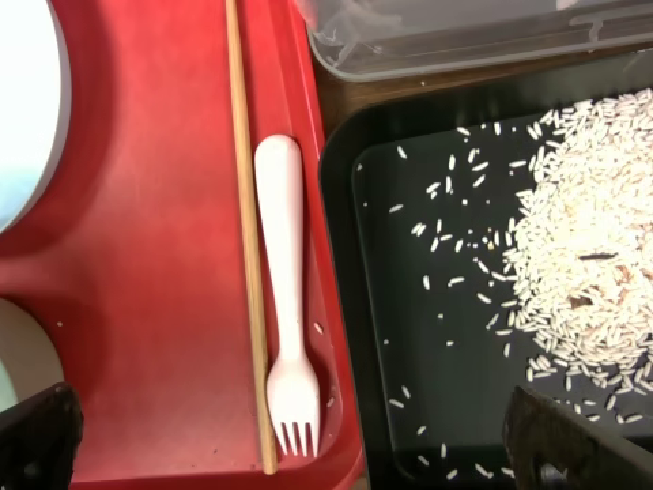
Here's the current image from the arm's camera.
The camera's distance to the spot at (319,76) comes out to 20.0 centimeters.
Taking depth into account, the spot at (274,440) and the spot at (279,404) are 2.3 centimeters apart.
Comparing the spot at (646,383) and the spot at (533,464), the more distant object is the spot at (646,383).
